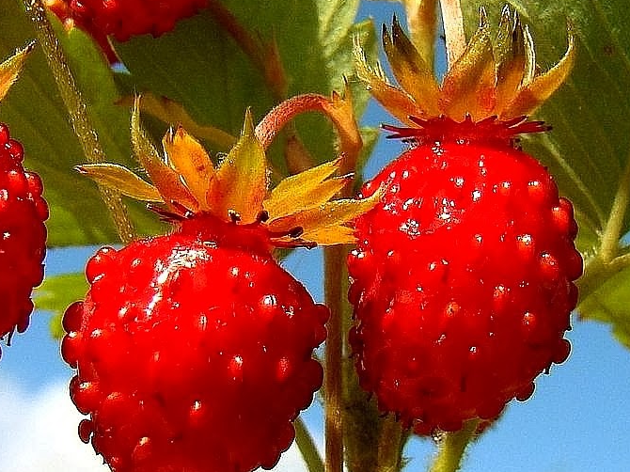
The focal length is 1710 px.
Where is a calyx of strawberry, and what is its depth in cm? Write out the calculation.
Position in the image: (235, 188)
Edges: (82, 166), (359, 215)
Span in the image = √((359 − 82)² + (215 − 166)²) = 281 px
Real span ≈ 1.4 cm
Depth = focal length × real span / span in the image = 1710 × 1.4 / 281 = 8.5 cm
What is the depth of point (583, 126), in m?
0.100
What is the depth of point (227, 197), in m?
0.086
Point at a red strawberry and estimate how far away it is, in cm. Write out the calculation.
Position in the image: (463, 243)
Edges: (450, 430), (483, 23)
Span in the image = √((483 − 450)² + (430 − 23)²) = 408 px
Real span ≈ 2.0 cm
Depth = focal length × real span / span in the image = 1710 × 2.0 / 408 = 8.4 cm
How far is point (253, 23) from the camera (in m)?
0.101
